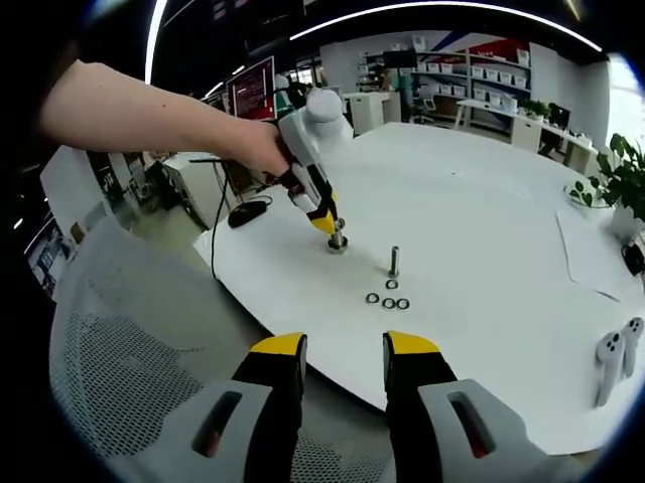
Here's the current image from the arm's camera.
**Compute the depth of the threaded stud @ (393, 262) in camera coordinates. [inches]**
11.7 in.

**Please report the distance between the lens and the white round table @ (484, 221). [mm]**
366 mm.

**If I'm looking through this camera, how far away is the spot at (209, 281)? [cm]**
38.3 cm.

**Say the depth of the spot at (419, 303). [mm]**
274 mm.

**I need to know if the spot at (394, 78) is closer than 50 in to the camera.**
Nope.

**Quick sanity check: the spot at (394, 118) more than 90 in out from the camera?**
Yep.

